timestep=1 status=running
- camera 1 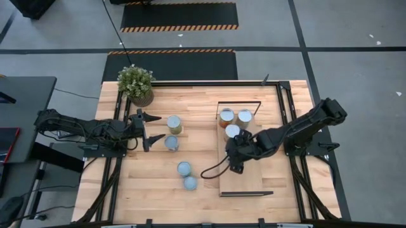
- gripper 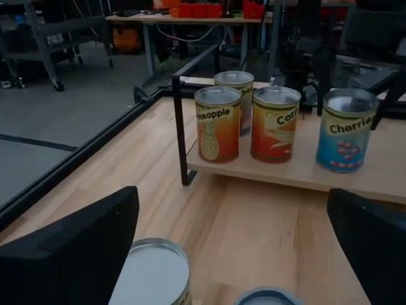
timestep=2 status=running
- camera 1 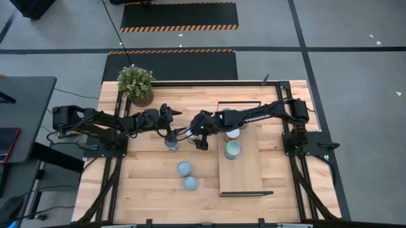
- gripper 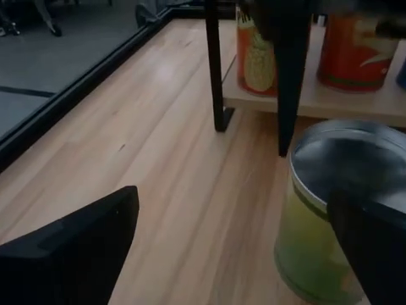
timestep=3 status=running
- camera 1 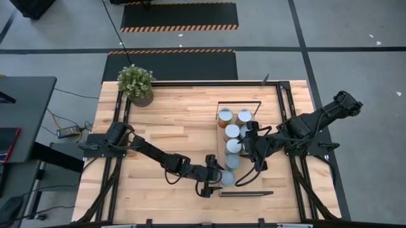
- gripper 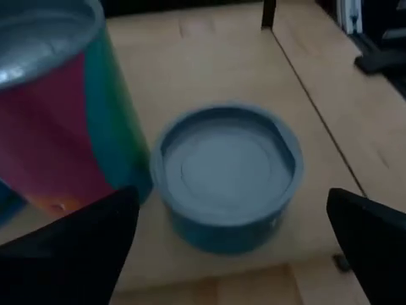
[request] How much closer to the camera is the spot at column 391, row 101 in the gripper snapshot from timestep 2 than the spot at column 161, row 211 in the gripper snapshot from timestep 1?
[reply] 156 mm.
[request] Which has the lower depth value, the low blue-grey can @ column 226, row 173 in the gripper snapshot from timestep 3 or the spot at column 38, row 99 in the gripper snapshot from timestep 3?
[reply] The spot at column 38, row 99 in the gripper snapshot from timestep 3.
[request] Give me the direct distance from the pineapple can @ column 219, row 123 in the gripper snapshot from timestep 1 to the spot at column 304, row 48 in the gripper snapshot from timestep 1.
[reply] 156 mm.
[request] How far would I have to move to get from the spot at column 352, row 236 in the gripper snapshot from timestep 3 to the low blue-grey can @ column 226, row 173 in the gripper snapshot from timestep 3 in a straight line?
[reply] 54 mm.
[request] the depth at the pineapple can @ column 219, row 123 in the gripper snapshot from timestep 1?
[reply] 387 mm.
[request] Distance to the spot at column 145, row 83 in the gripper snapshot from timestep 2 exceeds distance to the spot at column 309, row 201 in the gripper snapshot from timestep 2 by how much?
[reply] 284 mm.
